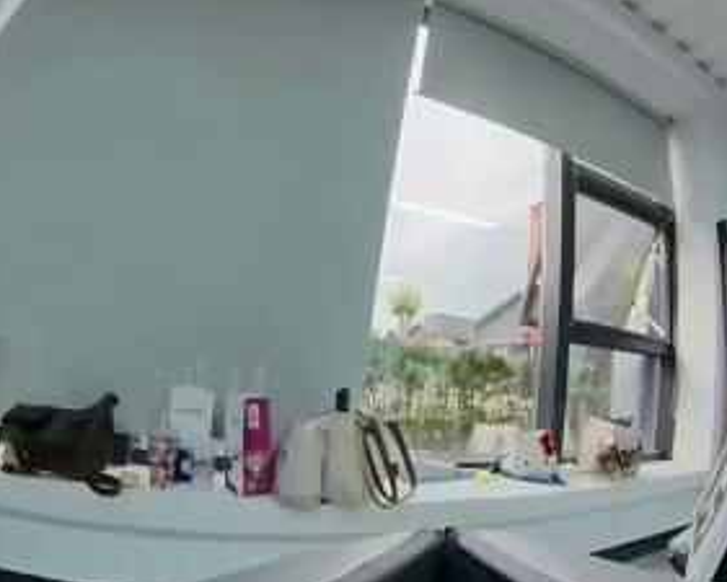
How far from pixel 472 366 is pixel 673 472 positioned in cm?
118.7

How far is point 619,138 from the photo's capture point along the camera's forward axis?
194.9 centimetres

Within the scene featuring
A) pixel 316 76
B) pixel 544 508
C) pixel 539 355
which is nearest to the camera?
pixel 544 508

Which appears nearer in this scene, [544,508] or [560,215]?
[544,508]

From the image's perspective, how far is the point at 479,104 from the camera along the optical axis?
1.709 meters

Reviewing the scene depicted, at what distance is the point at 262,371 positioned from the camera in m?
1.271

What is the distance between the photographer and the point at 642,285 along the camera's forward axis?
1.953 metres

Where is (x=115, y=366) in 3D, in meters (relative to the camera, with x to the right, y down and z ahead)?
(-0.800, 0.220, 1.183)

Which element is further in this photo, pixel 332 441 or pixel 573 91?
pixel 573 91

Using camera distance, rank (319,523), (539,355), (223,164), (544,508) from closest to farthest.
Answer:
(319,523) < (544,508) < (223,164) < (539,355)

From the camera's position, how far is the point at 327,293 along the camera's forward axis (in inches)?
55.67

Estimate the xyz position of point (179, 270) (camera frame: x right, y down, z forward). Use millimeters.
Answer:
(-608, -75, 1292)

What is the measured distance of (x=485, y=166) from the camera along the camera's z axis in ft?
5.808

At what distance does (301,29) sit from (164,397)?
1509mm

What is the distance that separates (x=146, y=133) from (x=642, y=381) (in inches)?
104.71

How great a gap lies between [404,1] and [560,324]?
68.66 inches

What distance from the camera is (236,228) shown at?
4.481 feet

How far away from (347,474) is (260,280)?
2.311ft

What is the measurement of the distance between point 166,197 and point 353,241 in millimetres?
666

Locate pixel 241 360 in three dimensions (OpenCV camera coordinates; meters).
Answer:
(-0.406, 0.225, 1.293)

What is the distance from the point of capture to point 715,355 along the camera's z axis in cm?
162.3

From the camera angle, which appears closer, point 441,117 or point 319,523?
point 319,523

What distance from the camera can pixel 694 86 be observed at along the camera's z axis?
6.164ft
